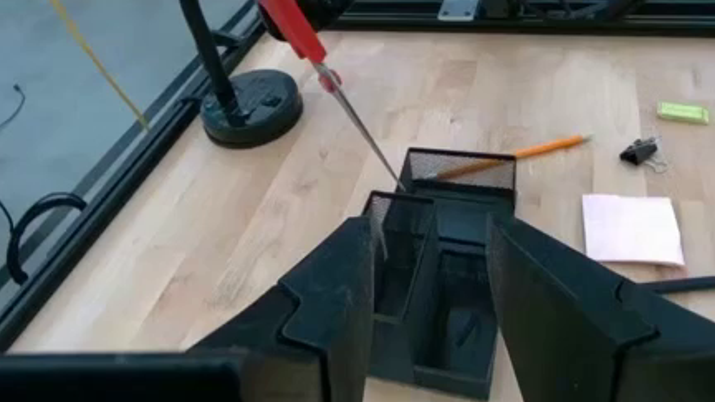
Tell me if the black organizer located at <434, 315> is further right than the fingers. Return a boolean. True
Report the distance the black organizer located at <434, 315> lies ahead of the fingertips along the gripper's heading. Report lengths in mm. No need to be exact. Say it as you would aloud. Two hundred fifty-six millimetres.
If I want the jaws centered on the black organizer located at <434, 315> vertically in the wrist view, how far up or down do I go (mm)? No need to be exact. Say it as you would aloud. Down by two hundred twenty-three millimetres.
